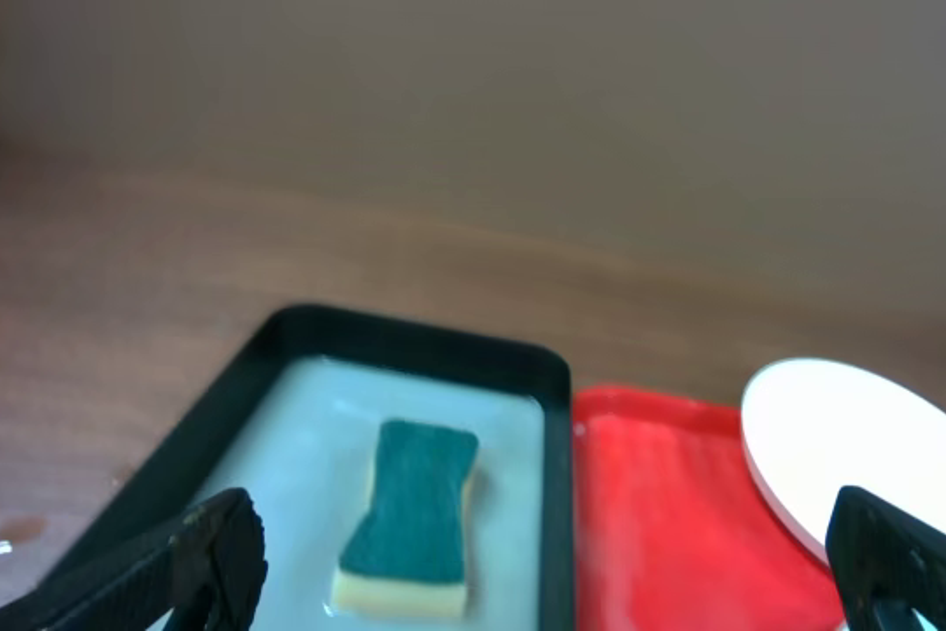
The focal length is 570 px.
Operator: how far left right up down to get on the sponge
Answer in inches.
Robot: 2.3 in left, 4.8 in down.
Operator: How far is the small black-rimmed tray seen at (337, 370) from the end of the gripper fingers (inches)?
Robot: 12.0 in.
Operator: How close are the fingertips to the white plate seen at (843, 430), distance-wise (inches)?
Robot: 14.9 in.
Operator: Estimate how far from the lens the sponge is. Answer in inches.
Robot: 9.3 in.
